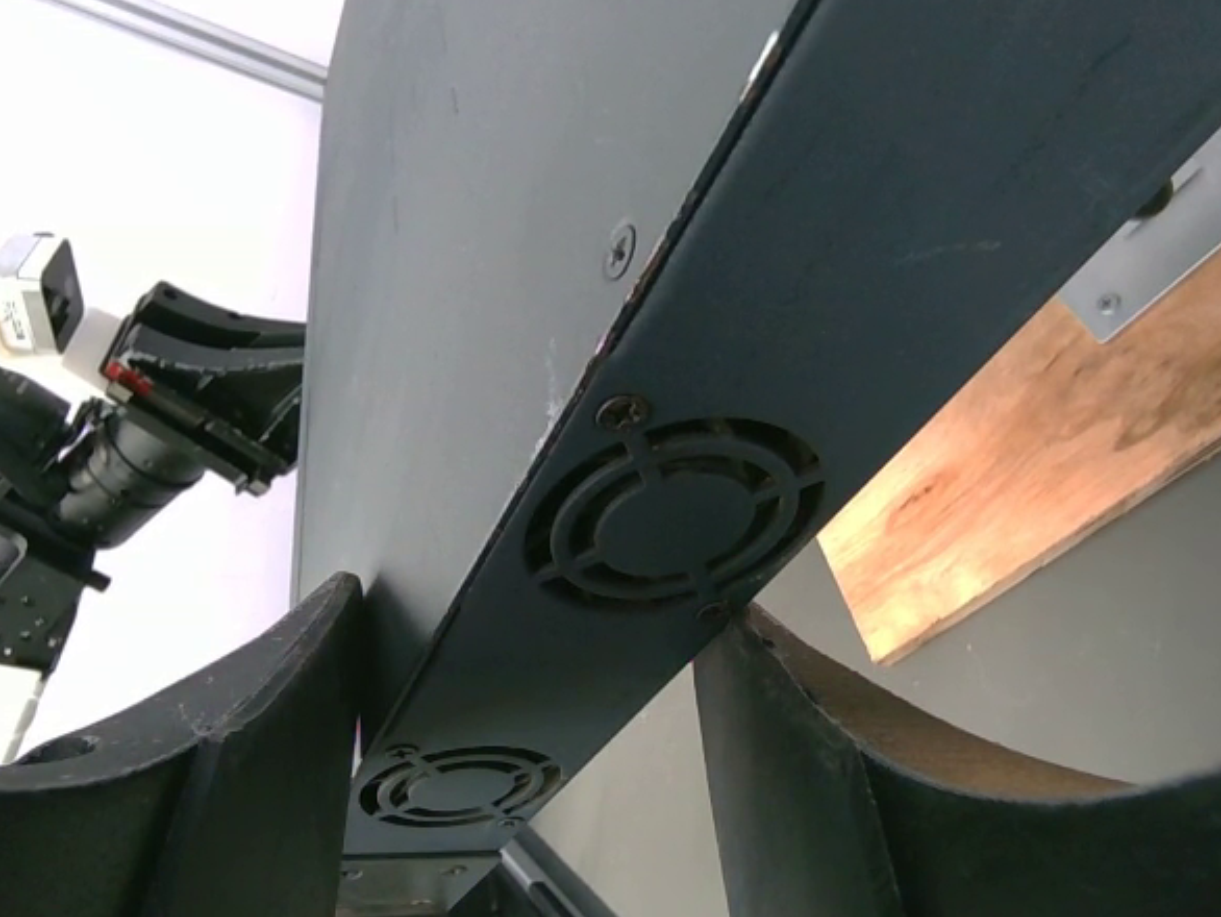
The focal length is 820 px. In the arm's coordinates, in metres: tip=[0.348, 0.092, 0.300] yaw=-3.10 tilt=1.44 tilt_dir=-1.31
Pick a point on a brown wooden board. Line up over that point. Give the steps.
Brown wooden board: pixel (1072, 428)
Going straight down, the gripper lands at: (540, 588)
Offset right in the image ≈ -0.022 m (as if seen from straight overhead; perspective puts the point's pixel right of the landing spot)
Offset up in the image ≈ 0.120 m
Image right, in the arm's axes = (cos(yaw), sin(yaw)) = (cos(-3.10), sin(-3.10)) = (-0.999, -0.042)
Image up, in the arm's axes = (-sin(yaw), cos(yaw)) = (0.042, -0.999)
Move = offset right × image right + offset up × image up = -0.022 × (-0.999, -0.042) + 0.120 × (0.042, -0.999) = (0.027, -0.119) m
Target = tip + move = (0.348, 0.092) + (0.027, -0.119) = (0.375, -0.027) m
Distance to move = √(0.027² + (-0.119)²) = 0.122 m
Lined up before moving (within 0.02 m)? 0.122 ≥ 0.02, so no
